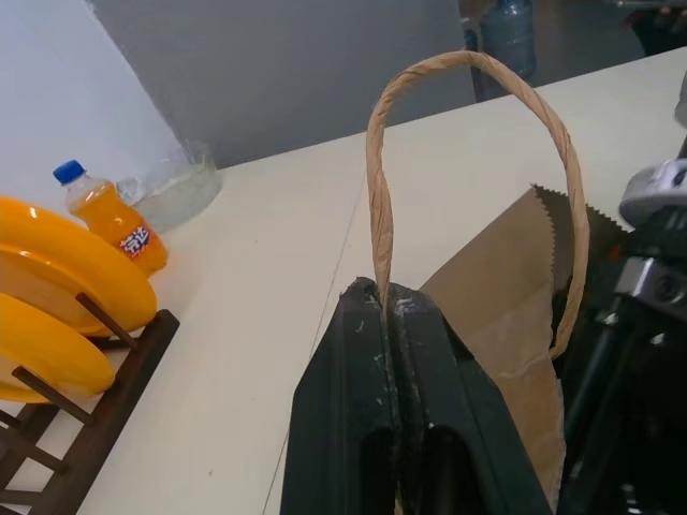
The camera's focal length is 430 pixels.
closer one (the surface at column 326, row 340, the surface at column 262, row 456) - The surface at column 326, row 340.
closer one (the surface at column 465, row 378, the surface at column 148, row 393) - The surface at column 465, row 378.
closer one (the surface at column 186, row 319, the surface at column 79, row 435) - The surface at column 79, row 435.
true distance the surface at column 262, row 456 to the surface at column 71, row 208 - 385 mm.
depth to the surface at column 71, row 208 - 489 mm.
